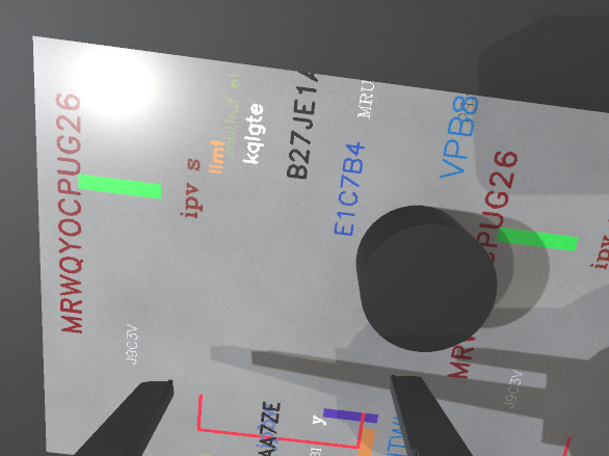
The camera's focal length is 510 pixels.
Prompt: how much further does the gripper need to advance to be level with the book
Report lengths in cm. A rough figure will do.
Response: roughly 2cm

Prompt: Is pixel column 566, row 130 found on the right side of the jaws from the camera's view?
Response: yes

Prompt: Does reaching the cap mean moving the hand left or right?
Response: right

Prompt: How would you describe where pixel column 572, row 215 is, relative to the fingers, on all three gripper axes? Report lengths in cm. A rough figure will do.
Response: 8cm to the right / 4cm up / 2cm forward

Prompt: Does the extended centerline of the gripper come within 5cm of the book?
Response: yes

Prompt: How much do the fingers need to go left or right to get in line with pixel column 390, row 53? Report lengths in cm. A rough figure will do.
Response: 3cm to the right

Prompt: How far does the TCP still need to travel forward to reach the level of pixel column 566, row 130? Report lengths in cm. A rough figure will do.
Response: roughly 2cm

